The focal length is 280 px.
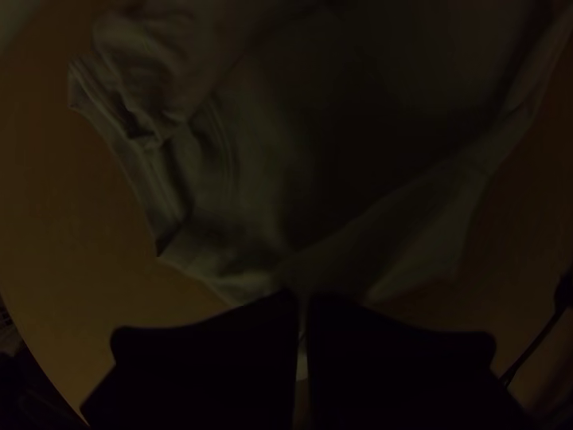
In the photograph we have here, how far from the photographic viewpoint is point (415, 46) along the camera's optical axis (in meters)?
0.19

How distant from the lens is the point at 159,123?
0.17 meters

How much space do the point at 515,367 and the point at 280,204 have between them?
0.34m

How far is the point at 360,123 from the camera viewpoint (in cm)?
19.3

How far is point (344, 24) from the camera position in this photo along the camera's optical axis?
0.620 feet

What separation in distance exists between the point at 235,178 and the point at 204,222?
0.124 ft

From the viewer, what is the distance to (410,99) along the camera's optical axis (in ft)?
0.64

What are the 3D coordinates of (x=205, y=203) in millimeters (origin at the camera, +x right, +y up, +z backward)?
(-57, 8, -190)

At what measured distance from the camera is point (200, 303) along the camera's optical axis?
0.20m

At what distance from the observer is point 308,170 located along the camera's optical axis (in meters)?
0.19

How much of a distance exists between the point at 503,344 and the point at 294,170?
28.9 cm

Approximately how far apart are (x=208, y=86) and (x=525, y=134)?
11.65 inches

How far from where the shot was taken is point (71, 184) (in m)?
0.19

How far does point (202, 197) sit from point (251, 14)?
0.494 feet

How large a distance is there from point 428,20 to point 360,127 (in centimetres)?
14.8

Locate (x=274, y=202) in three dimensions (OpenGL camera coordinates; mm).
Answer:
(-8, 9, -193)

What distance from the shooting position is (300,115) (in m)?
0.19

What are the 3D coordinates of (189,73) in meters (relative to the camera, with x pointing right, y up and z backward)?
(-0.074, 0.105, -0.177)
